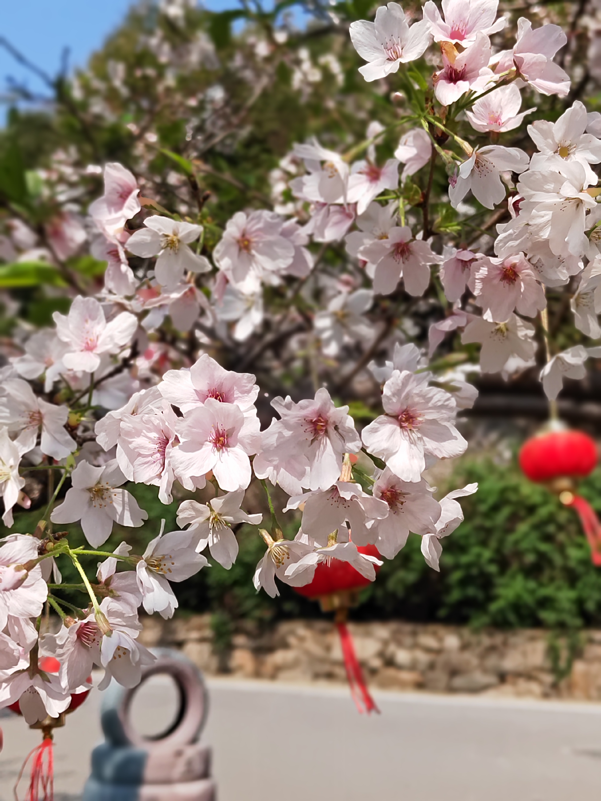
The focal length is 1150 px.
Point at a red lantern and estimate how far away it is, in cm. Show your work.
Location: (339, 600)
Edge pixels: (334, 560), (361, 710)
Size in pixels = √((361 − 334)² + (710 − 560)²) = 152 px
True size ≈ 39.5 cm
Distance from the camera = focal length × true size / size in pixels = 1150 × 39.5 / 152 = 298.8 cm
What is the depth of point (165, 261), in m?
1.955
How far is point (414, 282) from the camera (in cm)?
194.2
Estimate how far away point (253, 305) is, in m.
2.494
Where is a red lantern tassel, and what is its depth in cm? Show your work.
Location: (355, 672)
Edge pixels: (338, 620), (368, 714)
Size in pixels = √((368 − 338)² + (714 − 620)²) = 99 px
True size ≈ 25.3 cm
Distance from the camera = focal length × true size / size in pixels = 1150 × 25.3 / 99 = 293.9 cm
